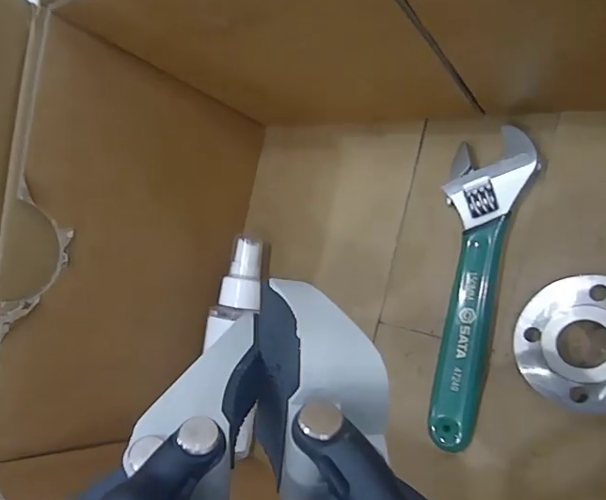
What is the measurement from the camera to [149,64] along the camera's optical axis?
24.7 cm

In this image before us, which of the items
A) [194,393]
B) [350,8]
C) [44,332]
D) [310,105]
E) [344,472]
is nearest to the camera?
[344,472]

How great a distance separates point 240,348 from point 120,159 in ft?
0.569

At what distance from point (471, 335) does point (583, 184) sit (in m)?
0.081

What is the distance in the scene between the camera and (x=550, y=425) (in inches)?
7.49

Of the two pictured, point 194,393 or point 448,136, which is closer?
point 194,393

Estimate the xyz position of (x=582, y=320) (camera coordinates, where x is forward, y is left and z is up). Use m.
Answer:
(0.187, -0.115, -0.029)

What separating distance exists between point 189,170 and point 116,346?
11.4cm

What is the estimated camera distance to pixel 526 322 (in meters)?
0.198

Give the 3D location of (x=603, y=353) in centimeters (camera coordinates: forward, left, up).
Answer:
(18.6, -12.5, -4.3)

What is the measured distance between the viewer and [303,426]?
0.077m

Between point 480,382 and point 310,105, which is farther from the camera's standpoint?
point 310,105

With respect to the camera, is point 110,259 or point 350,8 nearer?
point 350,8

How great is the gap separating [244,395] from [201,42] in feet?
0.569

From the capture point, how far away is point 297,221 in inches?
11.60

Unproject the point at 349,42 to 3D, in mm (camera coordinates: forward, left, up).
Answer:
(192, -18, 82)

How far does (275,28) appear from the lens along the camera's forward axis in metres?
0.191

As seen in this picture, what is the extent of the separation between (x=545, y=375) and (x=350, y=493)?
0.508 ft

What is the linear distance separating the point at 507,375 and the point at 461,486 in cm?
5.8

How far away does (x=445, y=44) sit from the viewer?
0.178 meters

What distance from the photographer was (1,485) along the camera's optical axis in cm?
18.4

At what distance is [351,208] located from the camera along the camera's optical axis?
0.273 m

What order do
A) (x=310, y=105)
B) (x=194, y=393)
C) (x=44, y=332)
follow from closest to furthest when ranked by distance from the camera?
(x=194, y=393), (x=44, y=332), (x=310, y=105)
